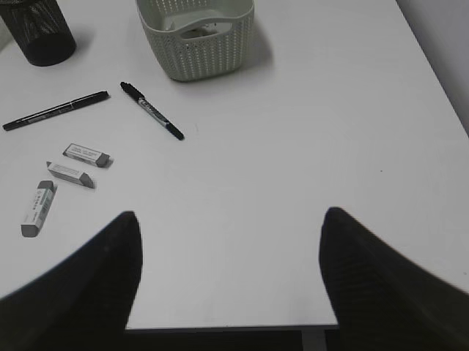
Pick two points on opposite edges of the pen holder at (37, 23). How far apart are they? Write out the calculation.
Physical size ≈ 7.7 cm
Opposite edges: (14, 39), (62, 15)
Size in the image = √((62 − 14)² + (39 − 15)²) = 54 px
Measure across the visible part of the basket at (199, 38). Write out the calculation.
Physical size ≈ 13.8 cm
Opposite edges: (148, 40), (251, 40)
Size in the image = 251 − 148 = 103 px
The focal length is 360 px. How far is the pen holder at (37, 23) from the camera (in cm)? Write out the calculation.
Depth = focal length × physical size / size in the image = 360 × 7.7 / 54 = 51.3 cm
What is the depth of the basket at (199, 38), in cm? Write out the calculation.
Depth = focal length × physical size / size in the image = 360 × 13.8 / 103 = 48.2 cm
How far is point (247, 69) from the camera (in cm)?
52.9
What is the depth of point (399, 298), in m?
0.07
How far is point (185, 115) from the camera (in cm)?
48.0
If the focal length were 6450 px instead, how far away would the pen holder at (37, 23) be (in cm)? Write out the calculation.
Depth = focal length × physical size / size in the image = 6450 × 7.7 / 54 = 919.7 cm
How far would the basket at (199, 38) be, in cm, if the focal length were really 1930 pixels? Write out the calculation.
Depth = focal length × physical size / size in the image = 1930 × 13.8 / 103 = 258.6 cm
